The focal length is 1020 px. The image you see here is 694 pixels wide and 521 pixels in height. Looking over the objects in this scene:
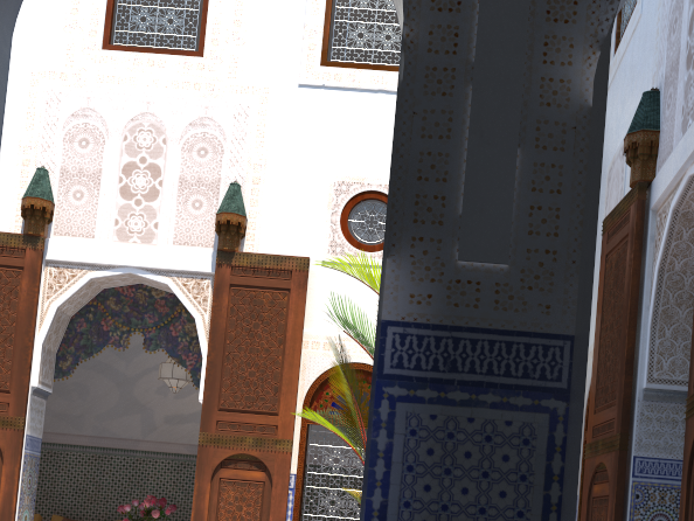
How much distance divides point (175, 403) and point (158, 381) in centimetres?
24

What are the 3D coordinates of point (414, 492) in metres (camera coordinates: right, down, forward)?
(0.11, 0.36, 1.59)

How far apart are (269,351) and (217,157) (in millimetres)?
1284

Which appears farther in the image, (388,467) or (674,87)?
(674,87)

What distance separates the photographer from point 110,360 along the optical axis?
8.80 metres

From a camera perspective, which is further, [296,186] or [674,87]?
[296,186]

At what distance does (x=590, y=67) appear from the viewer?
176cm

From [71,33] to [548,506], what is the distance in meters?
6.07

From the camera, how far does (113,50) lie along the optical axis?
6953mm

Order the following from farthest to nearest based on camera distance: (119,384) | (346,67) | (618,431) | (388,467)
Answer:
(119,384) → (346,67) → (618,431) → (388,467)

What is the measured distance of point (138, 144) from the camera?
678 centimetres

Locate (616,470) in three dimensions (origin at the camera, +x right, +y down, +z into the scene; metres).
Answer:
(1.18, 0.90, 4.36)

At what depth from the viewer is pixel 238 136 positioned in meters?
6.76

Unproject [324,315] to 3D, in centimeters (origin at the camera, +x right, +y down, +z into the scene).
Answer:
(-14, 34, 643)

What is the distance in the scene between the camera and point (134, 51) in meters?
6.95

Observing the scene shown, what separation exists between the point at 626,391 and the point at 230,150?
3.26m

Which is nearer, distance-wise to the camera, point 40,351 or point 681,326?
point 681,326

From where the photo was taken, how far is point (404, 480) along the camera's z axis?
160 cm

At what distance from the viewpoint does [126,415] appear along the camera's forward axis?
8660 millimetres

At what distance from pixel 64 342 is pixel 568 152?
5.54 m

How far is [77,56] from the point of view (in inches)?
274

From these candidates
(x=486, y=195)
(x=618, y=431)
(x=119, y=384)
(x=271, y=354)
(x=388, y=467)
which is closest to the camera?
(x=388, y=467)

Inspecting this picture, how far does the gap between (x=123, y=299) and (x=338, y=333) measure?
1467 mm
